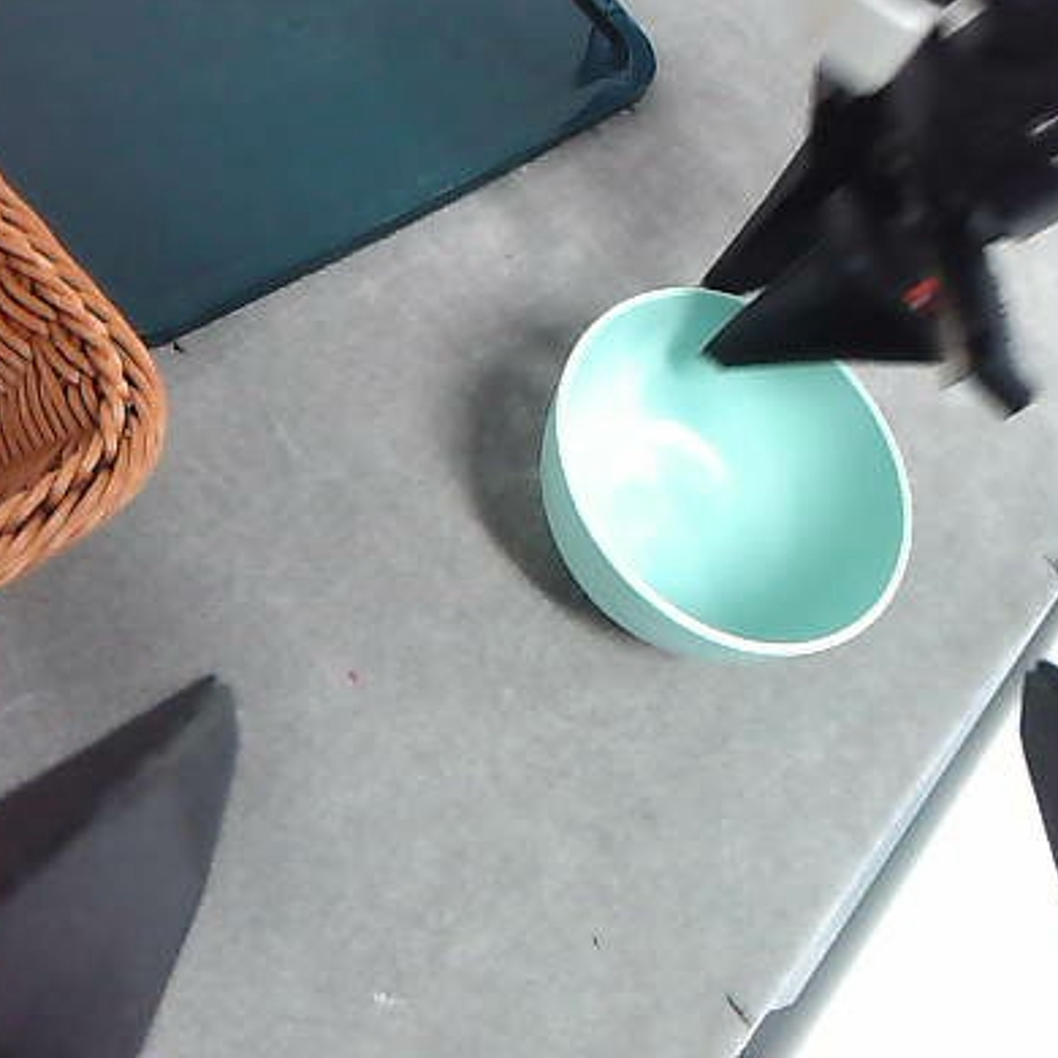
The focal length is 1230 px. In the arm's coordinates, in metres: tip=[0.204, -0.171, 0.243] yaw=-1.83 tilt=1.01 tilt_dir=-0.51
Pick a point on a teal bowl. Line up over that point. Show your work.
Teal bowl: at (725, 503)
Where the gripper would land: (294, 1035)
Gap right in the picture: about 0.119 m
Gap up in the picture: about 0.167 m
Picture right, in the arm's axes = (cos(yaw), sin(yaw)) = (cos(-1.83), sin(-1.83)) = (-0.256, -0.967)
Picture up, in the arm's axes = (-sin(yaw), cos(yaw)) = (0.967, -0.256)
Move = gap right * picture right + gap up * picture up = 0.119 * (-0.256, -0.967) + 0.167 * (0.967, -0.256) = (0.131, -0.158) m
Goal = tip + move = (0.204, -0.171) + (0.131, -0.158) = (0.335, -0.329) m
Length of the move = sqrt(0.131^2 + (-0.158)^2) = 0.205 m
Already lined up (within 0.02 m)? 0.205 >= 0.02, so no
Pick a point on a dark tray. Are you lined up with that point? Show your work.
Dark tray: at (237, 55)
Where the gripper would land: (294, 1035)
Gap right in the picture: about -0.067 m
Gap up in the picture: about 0.293 m
Picture right, in the arm's axes = (cos(yaw), sin(yaw)) = (cos(-1.83), sin(-1.83)) = (-0.256, -0.967)
Picture up, in the arm's axes = (-sin(yaw), cos(yaw)) = (0.967, -0.256)
Move = gap right * picture right + gap up * picture up = -0.067 * (-0.256, -0.967) + 0.293 * (0.967, -0.256) = (0.300, -0.010) m
Goal = tip + move = (0.204, -0.171) + (0.300, -0.010) = (0.504, -0.181) m
Length of the move = sqrt(0.300^2 + (-0.010)^2) = 0.300 m
Lined up (within 0.02 m)? 0.300 >= 0.02, so no
